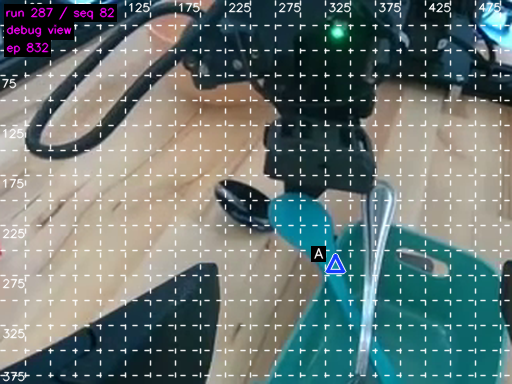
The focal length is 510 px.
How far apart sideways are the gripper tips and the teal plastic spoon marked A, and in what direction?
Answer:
3 millimeters left.
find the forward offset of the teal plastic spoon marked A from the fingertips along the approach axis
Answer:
173 millimeters.
